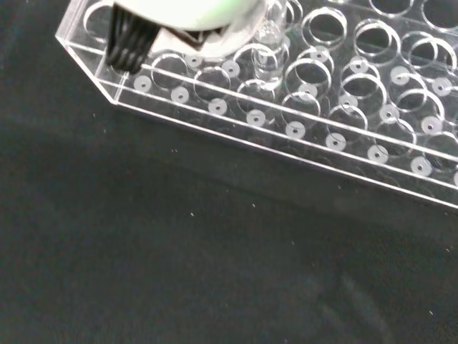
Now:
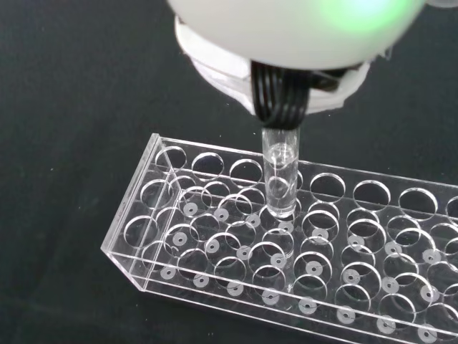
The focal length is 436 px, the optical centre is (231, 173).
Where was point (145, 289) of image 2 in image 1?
[117, 101]
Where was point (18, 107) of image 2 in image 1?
out of view
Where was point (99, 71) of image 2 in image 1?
out of view
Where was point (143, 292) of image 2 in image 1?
[115, 104]
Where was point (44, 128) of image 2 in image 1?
out of view
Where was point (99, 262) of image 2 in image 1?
[64, 68]
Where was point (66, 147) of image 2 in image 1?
out of view
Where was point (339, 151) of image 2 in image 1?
out of view
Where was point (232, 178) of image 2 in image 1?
out of view
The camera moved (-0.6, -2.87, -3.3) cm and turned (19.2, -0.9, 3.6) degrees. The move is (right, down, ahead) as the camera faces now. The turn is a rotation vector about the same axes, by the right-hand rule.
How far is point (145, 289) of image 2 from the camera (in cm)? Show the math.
In image 1: (117, 101)
Lens distortion: small
Without the rotation = (117, 101) rotated by (-19.2, 0.9, -3.6) degrees = (124, 256)
Parallax in y = 256 − 289 = -33 px
Pixels from centre = 256 − 173 = 83 px
Depth = (focal length × move down − pixels from centre × move ahead) / parallax = (436 × (-2.87) − 83 × (-3.3)) / (-33) = (-1251.32 − (-273.9)) / (-33) = -977.42 / (-33) = 29.6 cm
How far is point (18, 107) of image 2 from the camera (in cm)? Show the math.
In image 1: out of view, so can't triangulate
Depth by eye ≈ 39.9 cm
